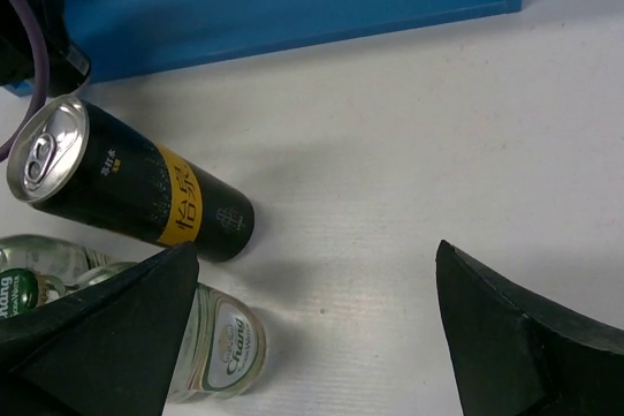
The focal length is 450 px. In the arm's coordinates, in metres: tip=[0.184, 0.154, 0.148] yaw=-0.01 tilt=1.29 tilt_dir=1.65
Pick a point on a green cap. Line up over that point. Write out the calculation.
Green cap: at (10, 294)
Spot straight below the gripper: (398, 320)
Offset right in the picture ≈ -0.104 m
Offset up in the picture ≈ -0.011 m, ignoring height (the point only appears above the landing spot because of the viewpoint)
Picture right, in the arm's axes = (cos(yaw), sin(yaw)) = (cos(-0.01), sin(-0.01)) = (1.000, -0.010)
Picture up, in the arm's axes = (-sin(yaw), cos(yaw)) = (0.010, 1.000)
Move = offset right × picture right + offset up × picture up = -0.104 × (1.000, -0.010) + (-0.011) × (0.010, 1.000) = (-0.104, -0.010) m
Target = tip + move = (0.184, 0.154) + (-0.104, -0.010) = (0.080, 0.144) m
Length of the move = √((-0.104)² + (-0.010)²) = 0.104 m
Already lined up (within 0.02 m)? 0.104 ≥ 0.02, so no
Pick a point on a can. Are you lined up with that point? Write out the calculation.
Can: at (80, 165)
Spot straight below the gripper: (398, 320)
Offset right in the picture ≈ -0.114 m
Offset up in the picture ≈ 0.052 m
Picture right, in the arm's axes = (cos(yaw), sin(yaw)) = (cos(-0.01), sin(-0.01)) = (1.000, -0.010)
Picture up, in the arm's axes = (-sin(yaw), cos(yaw)) = (0.010, 1.000)
Move = offset right × picture right + offset up × picture up = -0.114 × (1.000, -0.010) + 0.052 × (0.010, 1.000) = (-0.113, 0.053) m
Target = tip + move = (0.184, 0.154) + (-0.113, 0.053) = (0.071, 0.207) m
Length of the move = √((-0.113)² + 0.053²) = 0.125 m
Lined up (within 0.02 m)? 0.125 ≥ 0.02, so no
